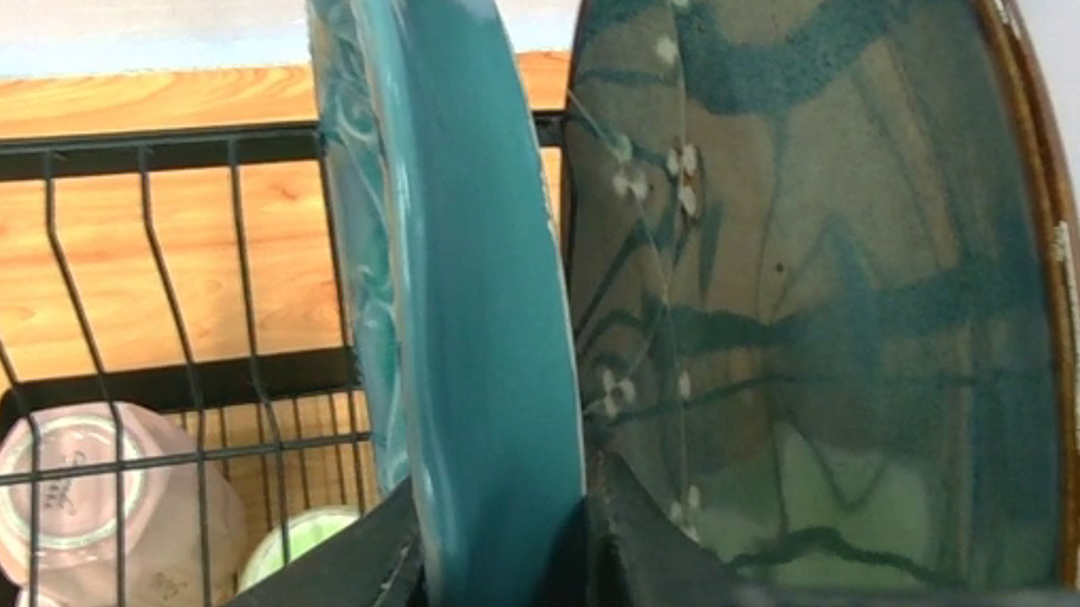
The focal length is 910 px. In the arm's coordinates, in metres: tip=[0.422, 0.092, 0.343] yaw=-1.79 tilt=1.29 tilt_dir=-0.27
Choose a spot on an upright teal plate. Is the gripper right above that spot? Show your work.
Upright teal plate: at (461, 270)
Going straight down, the gripper lands at: (529, 461)
Offset right in the image ≈ -0.014 m
Offset up in the image ≈ 0.010 m
Image right, in the arm's axes = (cos(yaw), sin(yaw)) = (cos(-1.79), sin(-1.79)) = (-0.217, -0.976)
Image up, in the arm's axes = (-sin(yaw), cos(yaw)) = (0.976, -0.217)
Move = offset right × image right + offset up × image up = -0.014 × (-0.217, -0.976) + 0.010 × (0.976, -0.217) = (0.013, 0.011) m
Target = tip + move = (0.422, 0.092) + (0.013, 0.011) = (0.435, 0.103) m
Distance to move = √(0.013² + 0.011²) = 0.017 m
Lined up (within 0.02 m)? 0.017 < 0.02, so yes
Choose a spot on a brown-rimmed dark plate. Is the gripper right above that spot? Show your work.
Brown-rimmed dark plate: at (822, 230)
Going straight down, the gripper lands at: (529, 461)
Offset right in the image ≈ 0.042 m
Offset up in the image ≈ 0.030 m
Image right, in the arm's axes = (cos(yaw), sin(yaw)) = (cos(-1.79), sin(-1.79)) = (-0.217, -0.976)
Image up, in the arm's axes = (-sin(yaw), cos(yaw)) = (0.976, -0.217)
Move = offset right × image right + offset up × image up = 0.042 × (-0.217, -0.976) + 0.030 × (0.976, -0.217) = (0.020, -0.048) m
Target = tip + move = (0.422, 0.092) + (0.020, -0.048) = (0.442, 0.044) m
Distance to move = √(0.020² + (-0.048)²) = 0.052 m
Lined up (within 0.02 m)? 0.052 ≥ 0.02, so no
